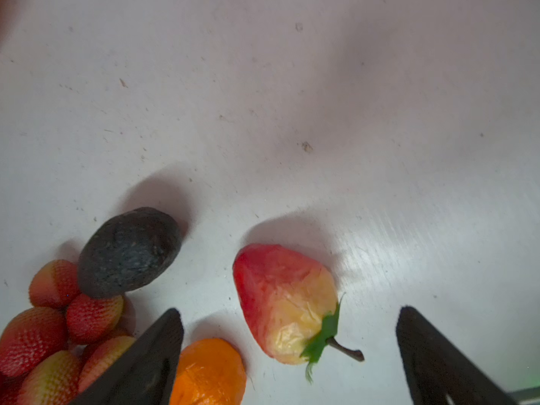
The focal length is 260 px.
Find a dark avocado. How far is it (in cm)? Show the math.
Pixel: (129, 251)
Edge pixels: (77, 270), (180, 232)
Apparent size = √((180 − 77)² + (270 − 232)²) = 110 px
True size ≈ 7.4 cm
Depth = focal length × true size / apparent size = 260 × 7.4 / 110 = 17.5 cm
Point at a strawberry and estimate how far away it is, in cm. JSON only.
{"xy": [282, 297], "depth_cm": 13.7}
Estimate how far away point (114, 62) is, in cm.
19.5
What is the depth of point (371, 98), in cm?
15.4
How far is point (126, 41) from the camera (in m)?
0.190
